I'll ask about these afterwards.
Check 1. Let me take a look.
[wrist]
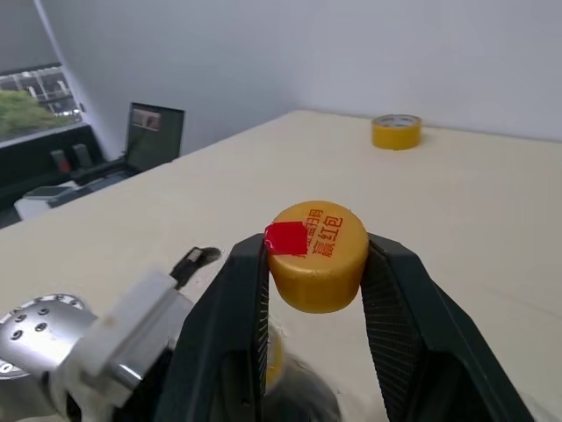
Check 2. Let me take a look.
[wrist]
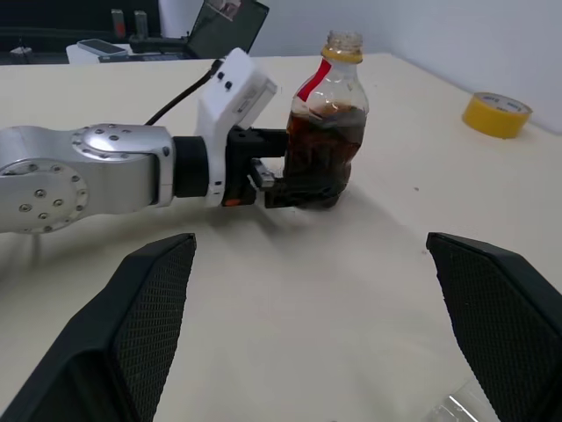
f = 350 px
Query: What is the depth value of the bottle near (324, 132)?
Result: About 27.6 cm
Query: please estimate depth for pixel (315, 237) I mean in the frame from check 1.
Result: About 9.2 cm
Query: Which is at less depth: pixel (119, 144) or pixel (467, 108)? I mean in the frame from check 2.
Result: Pixel (119, 144)
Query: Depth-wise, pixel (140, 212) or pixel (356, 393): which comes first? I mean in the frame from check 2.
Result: Pixel (356, 393)
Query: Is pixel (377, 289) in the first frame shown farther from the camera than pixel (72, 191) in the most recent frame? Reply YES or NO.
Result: NO
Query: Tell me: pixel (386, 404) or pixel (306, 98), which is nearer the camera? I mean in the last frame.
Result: Pixel (386, 404)
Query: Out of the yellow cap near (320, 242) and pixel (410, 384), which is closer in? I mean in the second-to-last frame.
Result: Pixel (410, 384)
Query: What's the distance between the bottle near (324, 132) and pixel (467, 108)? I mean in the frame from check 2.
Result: About 39.4 cm
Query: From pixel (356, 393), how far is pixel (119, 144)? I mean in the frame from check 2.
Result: About 21.8 cm
